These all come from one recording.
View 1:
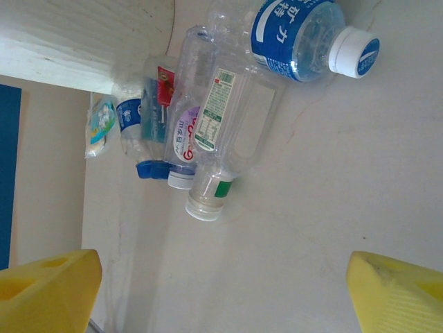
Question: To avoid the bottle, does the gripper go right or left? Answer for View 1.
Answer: Left

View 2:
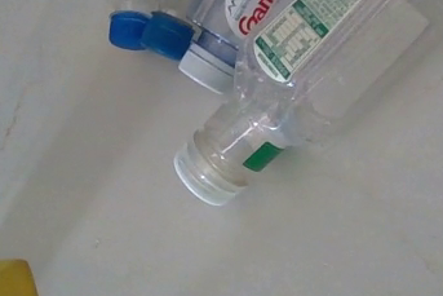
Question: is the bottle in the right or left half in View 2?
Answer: Right

